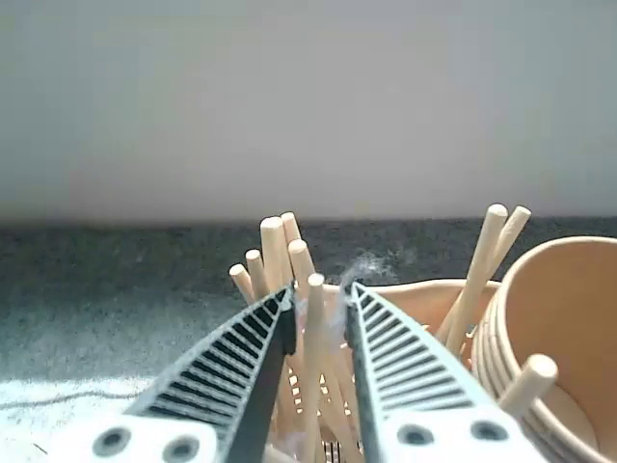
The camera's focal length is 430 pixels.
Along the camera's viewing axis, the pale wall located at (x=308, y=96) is 31.3 cm out.
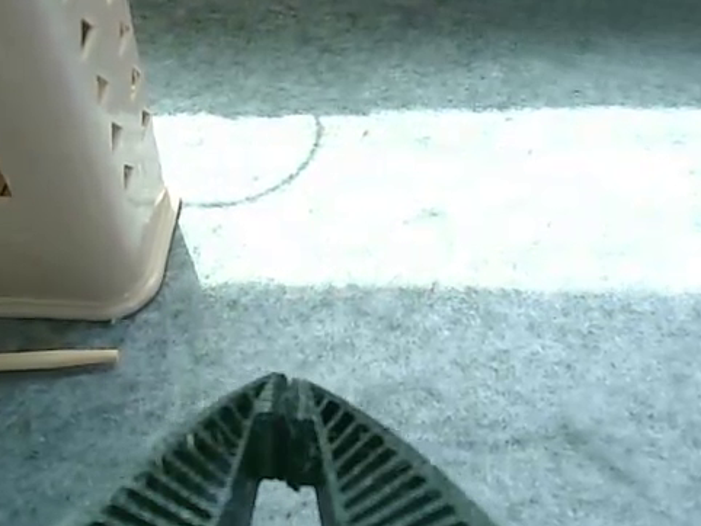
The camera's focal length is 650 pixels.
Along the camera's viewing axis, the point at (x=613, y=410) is 20.8 cm out.
